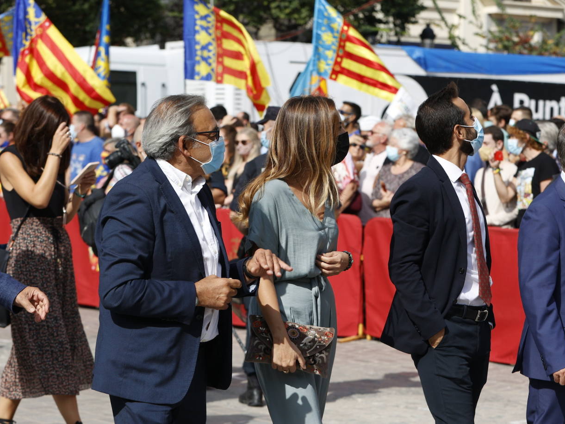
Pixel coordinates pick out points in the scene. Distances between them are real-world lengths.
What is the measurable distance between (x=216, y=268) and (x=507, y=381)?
14.2 ft

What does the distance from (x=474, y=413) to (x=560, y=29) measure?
1429 inches

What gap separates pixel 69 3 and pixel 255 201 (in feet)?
84.4

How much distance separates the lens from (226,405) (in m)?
6.47

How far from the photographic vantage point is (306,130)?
148 inches

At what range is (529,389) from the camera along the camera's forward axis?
402cm

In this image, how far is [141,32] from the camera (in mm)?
29516

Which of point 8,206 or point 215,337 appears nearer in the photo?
point 215,337

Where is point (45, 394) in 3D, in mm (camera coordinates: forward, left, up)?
(5439, 1458, -1118)

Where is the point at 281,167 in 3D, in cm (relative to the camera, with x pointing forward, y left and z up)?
(383, 1, 19)

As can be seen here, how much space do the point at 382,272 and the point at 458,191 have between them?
4.45 meters

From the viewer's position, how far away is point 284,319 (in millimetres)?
3744

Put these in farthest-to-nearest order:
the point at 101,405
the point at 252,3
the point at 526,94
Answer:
the point at 252,3
the point at 526,94
the point at 101,405

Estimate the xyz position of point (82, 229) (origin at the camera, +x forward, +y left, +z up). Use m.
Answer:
(6.96, 1.57, -0.14)

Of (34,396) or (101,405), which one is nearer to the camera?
(34,396)

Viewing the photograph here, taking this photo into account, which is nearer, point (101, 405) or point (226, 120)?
point (101, 405)

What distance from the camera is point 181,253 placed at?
3354 mm

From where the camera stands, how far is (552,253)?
12.7 ft

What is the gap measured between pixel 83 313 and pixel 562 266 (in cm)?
735

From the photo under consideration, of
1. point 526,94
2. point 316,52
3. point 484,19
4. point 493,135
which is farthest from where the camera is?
point 484,19

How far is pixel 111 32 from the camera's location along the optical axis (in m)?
28.3

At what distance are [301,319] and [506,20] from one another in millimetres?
32533

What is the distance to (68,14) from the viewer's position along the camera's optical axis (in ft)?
90.7
